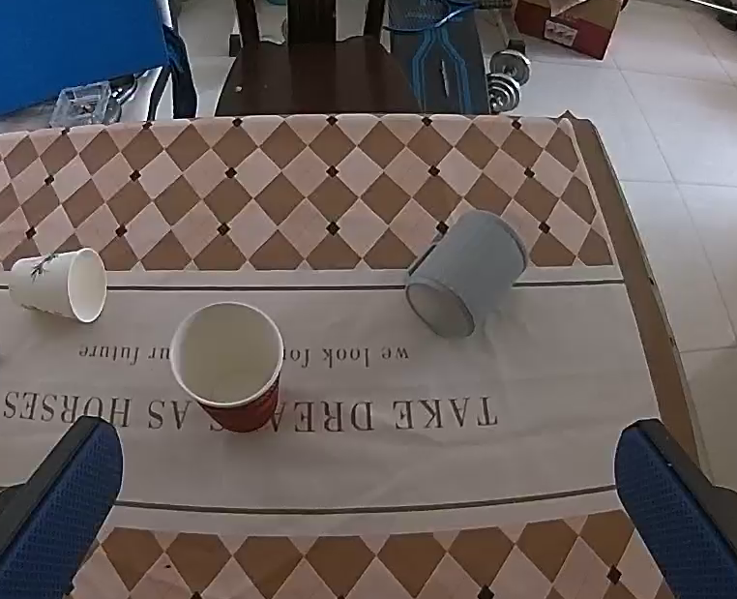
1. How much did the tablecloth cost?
The photo can't tell us what the tablecloth cost.
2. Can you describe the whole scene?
Several cups rest on a table covered by a cloth with a diamond pattern and printed lettering, with two blue gripper fingers reaching in from the lower corners. Behind the table are a dark wooden chair, a dumbbell and a cardboard box on a pale tiled floor.
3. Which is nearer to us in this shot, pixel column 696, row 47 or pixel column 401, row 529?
Pretty sure it's pixel column 401, row 529.
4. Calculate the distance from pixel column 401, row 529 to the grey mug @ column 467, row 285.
Straight line: 220 mm.
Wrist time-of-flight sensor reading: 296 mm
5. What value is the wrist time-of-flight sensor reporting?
The wrist time-of-flight sensor is reporting 296 mm.
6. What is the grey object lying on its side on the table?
It is a grey mug.
